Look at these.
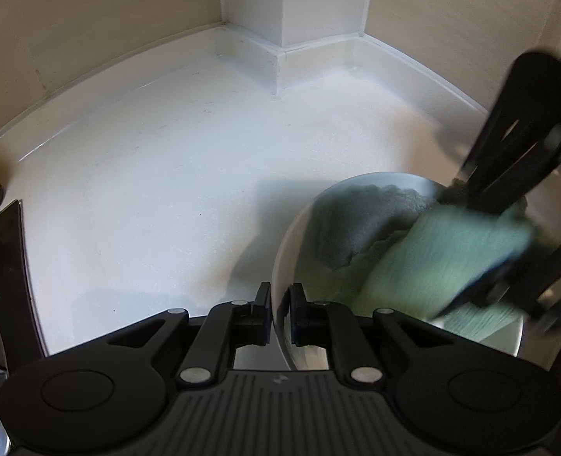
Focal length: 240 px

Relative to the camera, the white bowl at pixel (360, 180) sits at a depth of 157 millimeters.
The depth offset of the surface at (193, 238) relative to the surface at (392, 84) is -123 millimeters.
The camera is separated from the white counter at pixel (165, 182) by 199 millimeters.
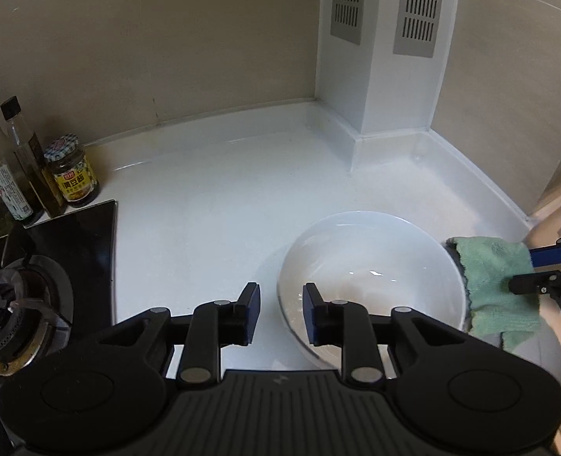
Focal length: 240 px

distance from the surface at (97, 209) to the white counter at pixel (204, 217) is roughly 164 millimeters
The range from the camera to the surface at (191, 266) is 236 millimeters.
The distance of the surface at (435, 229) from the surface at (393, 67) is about 242 millimeters.
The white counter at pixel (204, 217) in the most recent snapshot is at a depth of 275 millimeters.
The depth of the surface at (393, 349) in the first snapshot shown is 63 millimeters.
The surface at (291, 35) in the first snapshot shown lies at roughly 240 millimeters from the camera.
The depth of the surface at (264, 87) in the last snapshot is 384 millimeters.
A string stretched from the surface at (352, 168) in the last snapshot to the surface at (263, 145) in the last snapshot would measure 143 millimeters.
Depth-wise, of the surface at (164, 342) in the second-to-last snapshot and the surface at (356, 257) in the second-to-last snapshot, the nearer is the surface at (164, 342) in the second-to-last snapshot.
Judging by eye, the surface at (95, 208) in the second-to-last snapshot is 184 millimeters from the camera.
